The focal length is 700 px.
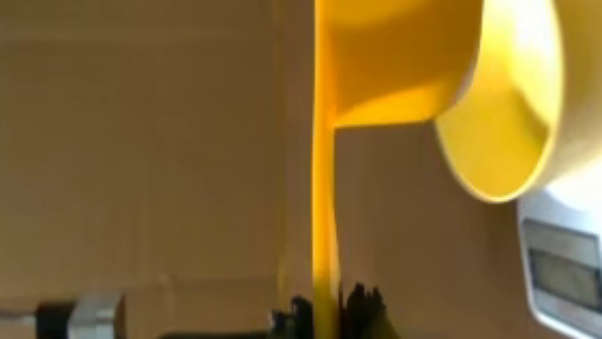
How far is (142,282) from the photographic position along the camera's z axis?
1078 mm

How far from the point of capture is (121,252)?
1065mm

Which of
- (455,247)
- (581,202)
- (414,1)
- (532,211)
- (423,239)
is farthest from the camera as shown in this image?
(423,239)

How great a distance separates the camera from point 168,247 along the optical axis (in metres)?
1.08

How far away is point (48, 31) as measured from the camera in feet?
3.32

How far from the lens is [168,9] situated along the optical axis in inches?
41.57

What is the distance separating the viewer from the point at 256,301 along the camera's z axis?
112.3 cm

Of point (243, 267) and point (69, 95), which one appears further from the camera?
point (243, 267)

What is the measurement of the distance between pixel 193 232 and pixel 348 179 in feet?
1.26

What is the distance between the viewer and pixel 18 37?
1.00m

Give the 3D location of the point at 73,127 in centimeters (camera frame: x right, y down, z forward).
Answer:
(-33.5, -6.3, 103.1)

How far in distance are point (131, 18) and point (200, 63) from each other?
123 millimetres

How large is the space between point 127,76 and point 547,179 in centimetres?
85.1

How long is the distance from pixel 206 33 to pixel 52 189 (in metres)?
0.33

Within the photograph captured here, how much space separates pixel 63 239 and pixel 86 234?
3.4 cm

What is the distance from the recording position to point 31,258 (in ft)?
3.39

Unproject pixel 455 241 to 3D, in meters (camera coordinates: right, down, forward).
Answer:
(0.120, 0.055, 0.544)

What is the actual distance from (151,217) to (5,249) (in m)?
0.21

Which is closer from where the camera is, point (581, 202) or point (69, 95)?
point (581, 202)

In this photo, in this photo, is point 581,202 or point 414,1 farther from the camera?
point 581,202

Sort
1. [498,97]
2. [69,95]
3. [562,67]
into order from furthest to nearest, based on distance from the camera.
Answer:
[69,95]
[498,97]
[562,67]

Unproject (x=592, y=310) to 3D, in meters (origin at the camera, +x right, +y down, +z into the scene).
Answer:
(0.151, 0.072, 0.364)

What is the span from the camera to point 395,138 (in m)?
0.65
